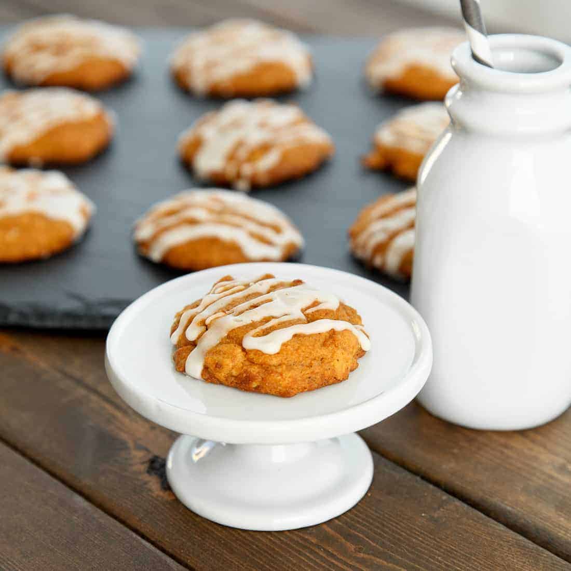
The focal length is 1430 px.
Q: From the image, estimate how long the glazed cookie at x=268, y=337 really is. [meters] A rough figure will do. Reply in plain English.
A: The longest visible dimension of the glazed cookie at x=268, y=337 is 0.06 m.
